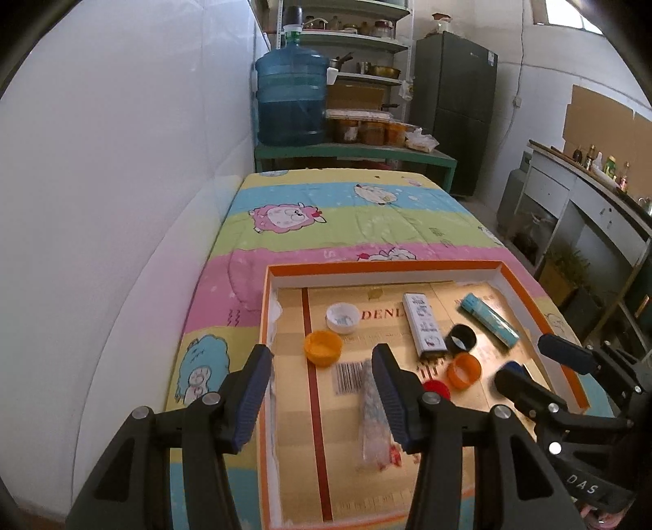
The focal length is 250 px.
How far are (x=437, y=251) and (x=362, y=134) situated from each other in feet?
2.44

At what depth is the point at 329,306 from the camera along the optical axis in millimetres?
249

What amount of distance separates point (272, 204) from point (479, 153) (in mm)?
2136

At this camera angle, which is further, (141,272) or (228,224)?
(228,224)

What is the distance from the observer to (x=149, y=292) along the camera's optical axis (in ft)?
0.58

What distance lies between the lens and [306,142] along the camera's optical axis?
80.3 cm

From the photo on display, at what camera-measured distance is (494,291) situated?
0.27m

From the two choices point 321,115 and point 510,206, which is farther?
point 510,206

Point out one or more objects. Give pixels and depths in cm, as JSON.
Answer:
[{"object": "black cap", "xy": [462, 338], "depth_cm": 20.5}, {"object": "striped cartoon blanket", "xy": [346, 212], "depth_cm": 41.3}, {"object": "orange-rimmed cardboard tray", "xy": [382, 267], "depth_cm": 26.1}, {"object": "yellow cap", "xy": [322, 346], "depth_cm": 20.0}, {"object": "white lighter", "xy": [423, 326], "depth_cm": 21.3}, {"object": "white wall", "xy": [122, 203], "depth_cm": 13.5}]

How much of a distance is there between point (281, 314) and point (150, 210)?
16.0cm

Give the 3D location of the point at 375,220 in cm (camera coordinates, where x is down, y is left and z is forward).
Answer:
(-10.4, -8.6, 39.3)

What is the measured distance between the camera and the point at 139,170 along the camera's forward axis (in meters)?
0.15

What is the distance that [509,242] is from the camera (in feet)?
4.09

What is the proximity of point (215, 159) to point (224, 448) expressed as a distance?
0.43 metres

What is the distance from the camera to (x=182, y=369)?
188 mm

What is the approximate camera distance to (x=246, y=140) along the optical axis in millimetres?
623

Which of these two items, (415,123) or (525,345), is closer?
(525,345)

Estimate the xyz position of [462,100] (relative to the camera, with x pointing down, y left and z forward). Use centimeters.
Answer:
(-142.6, -107.7, 131.1)
